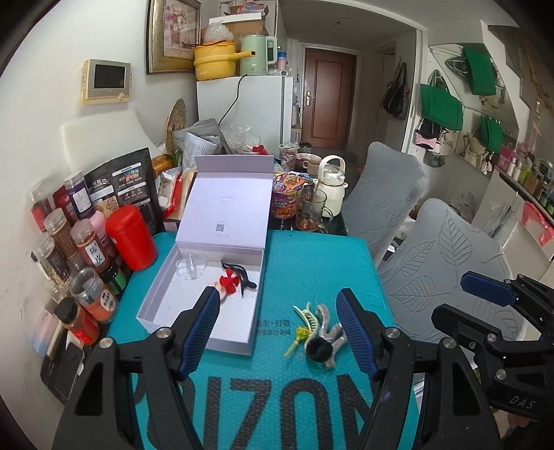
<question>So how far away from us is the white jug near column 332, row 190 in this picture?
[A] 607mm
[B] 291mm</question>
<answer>A</answer>
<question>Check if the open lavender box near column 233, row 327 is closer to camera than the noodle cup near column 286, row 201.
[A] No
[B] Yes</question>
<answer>B</answer>
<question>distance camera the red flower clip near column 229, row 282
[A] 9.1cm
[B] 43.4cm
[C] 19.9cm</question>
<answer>B</answer>
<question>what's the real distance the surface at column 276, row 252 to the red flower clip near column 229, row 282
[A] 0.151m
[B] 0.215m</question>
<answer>A</answer>
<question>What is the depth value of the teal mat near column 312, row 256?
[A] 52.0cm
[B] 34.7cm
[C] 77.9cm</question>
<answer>A</answer>
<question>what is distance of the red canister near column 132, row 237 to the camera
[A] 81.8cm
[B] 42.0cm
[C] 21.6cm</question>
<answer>B</answer>
